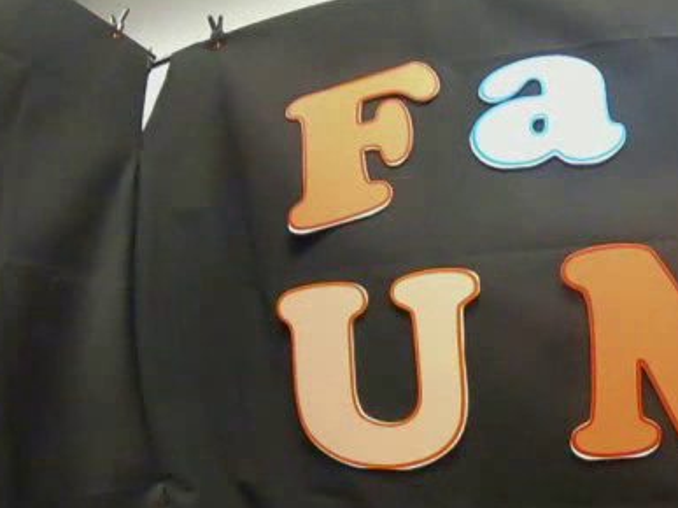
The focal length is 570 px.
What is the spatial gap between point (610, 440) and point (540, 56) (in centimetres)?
64.8

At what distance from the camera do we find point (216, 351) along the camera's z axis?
877 millimetres

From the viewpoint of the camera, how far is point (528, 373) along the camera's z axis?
0.644 meters

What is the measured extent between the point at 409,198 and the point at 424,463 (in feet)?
1.373

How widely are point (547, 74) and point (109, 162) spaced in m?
0.774

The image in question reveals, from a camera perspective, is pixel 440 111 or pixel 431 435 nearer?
pixel 431 435

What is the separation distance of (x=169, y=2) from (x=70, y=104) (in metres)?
1.641

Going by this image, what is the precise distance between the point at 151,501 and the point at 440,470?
465mm

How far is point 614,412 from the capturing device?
58.1 centimetres

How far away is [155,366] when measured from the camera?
0.865 m

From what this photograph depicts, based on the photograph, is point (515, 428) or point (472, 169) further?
point (472, 169)

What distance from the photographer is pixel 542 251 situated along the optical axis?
682 mm

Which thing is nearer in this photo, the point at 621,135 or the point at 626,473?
the point at 626,473

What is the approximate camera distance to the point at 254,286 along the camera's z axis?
87.7cm

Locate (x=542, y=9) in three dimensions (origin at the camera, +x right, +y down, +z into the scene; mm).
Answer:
(308, -487, 818)

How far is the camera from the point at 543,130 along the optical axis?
72.8cm

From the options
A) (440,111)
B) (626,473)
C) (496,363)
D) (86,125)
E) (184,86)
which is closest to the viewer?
(626,473)

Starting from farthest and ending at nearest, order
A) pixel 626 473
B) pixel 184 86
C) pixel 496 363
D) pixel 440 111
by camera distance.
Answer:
pixel 184 86 → pixel 440 111 → pixel 496 363 → pixel 626 473

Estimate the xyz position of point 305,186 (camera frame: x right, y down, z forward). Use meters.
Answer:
(-0.056, -0.122, 0.884)

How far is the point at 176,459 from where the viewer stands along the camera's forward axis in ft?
2.621

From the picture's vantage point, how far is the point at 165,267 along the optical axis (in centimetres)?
94.2

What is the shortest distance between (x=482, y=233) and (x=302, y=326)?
0.984ft

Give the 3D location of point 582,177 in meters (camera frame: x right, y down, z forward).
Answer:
(0.318, -0.125, 0.688)
